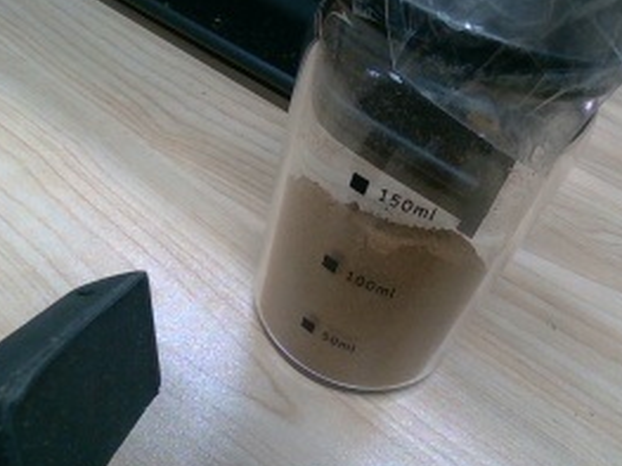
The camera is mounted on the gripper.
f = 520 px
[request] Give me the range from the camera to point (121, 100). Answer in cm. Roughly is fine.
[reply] 17 centimeters
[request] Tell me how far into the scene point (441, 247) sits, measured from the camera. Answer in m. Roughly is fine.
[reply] 0.08 meters
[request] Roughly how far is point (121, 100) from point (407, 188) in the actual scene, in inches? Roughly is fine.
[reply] 5 inches
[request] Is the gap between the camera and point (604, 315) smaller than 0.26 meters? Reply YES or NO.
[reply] YES
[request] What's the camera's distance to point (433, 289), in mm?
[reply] 87 millimeters
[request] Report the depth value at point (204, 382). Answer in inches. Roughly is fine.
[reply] 4 inches
